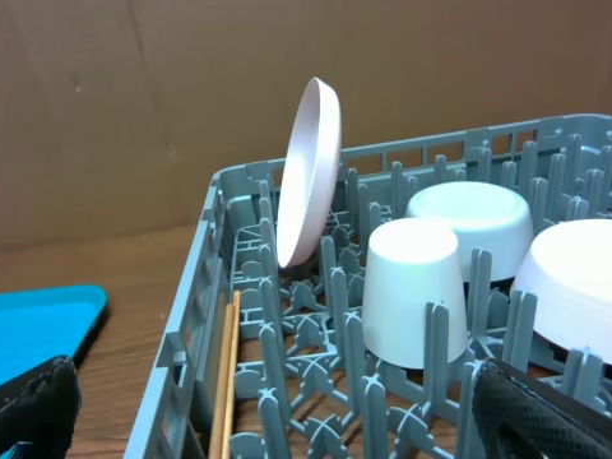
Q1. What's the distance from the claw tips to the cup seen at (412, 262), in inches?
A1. 7.1 inches.

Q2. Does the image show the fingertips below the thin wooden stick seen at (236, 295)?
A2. Yes.

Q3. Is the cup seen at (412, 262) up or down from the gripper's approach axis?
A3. Down.

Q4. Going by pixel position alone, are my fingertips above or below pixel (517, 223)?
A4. Below.

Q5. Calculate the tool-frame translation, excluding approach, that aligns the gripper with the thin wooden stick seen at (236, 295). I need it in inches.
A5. Left: 1.5 inches; down: 6.2 inches.

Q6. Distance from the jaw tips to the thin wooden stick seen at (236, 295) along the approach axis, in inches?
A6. 10.7 inches.

